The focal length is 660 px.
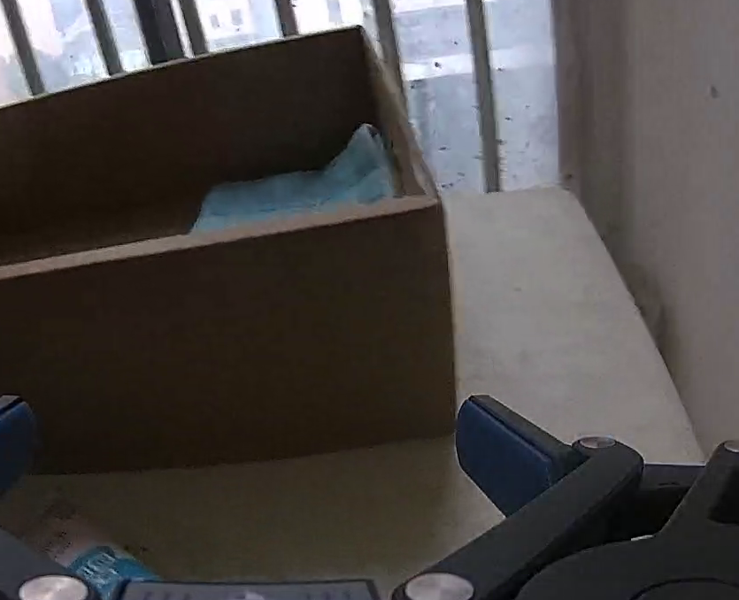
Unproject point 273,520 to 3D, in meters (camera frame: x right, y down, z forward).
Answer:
(-0.035, 0.086, 0.246)

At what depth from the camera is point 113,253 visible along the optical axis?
0.204 m

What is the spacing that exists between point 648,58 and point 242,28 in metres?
0.502

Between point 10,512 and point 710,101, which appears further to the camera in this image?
point 710,101

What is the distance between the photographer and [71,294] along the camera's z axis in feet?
0.677

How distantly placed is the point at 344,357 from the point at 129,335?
77mm

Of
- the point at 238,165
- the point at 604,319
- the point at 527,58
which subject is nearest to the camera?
the point at 604,319

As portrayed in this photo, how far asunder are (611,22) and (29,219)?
2.284 feet

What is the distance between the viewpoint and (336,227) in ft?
0.667

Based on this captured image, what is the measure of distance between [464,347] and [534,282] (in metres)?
0.063

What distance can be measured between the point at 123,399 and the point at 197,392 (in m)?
0.030

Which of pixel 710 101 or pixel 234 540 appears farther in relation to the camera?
pixel 710 101

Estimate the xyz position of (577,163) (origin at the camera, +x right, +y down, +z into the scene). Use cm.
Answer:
(28.6, -17.8, 85.3)

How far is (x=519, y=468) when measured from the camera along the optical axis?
0.109 m

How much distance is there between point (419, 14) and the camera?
2.408 ft

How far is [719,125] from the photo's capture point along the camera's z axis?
606mm

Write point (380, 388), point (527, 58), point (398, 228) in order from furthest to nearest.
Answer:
point (527, 58)
point (380, 388)
point (398, 228)

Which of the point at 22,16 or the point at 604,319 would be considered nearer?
the point at 604,319

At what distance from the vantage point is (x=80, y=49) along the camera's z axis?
737 millimetres

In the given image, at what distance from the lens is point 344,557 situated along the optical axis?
229 mm

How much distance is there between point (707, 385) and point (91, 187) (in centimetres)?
70.5

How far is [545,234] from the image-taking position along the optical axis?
0.385 metres

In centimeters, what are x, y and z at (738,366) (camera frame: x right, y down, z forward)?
(41.0, 7.9, 64.7)
